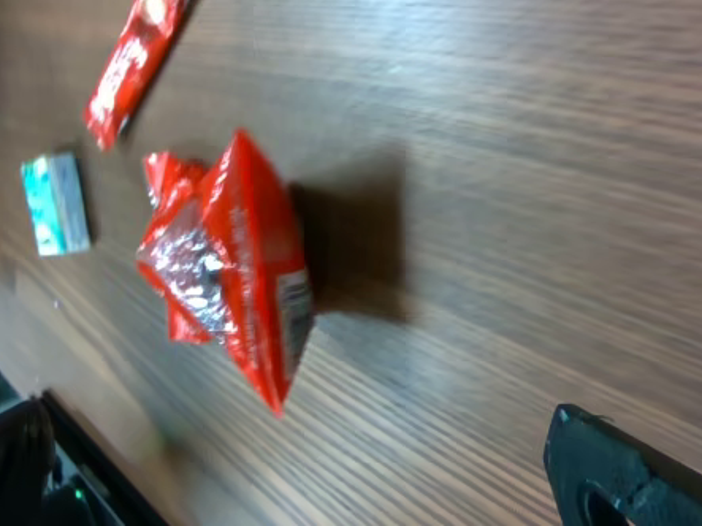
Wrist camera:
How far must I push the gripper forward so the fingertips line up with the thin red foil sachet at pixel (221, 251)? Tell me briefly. 4.0 in along the approach axis.
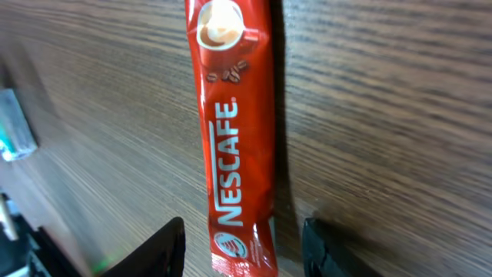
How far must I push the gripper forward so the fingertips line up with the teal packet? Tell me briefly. 6.7 in along the approach axis.
